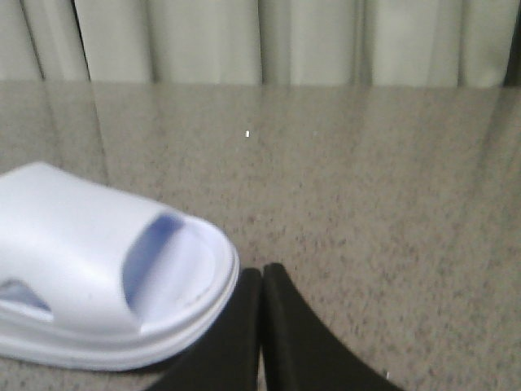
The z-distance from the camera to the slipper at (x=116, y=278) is 7 inches.
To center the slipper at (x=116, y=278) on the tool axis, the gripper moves 2 inches to the left and 1 inch down.
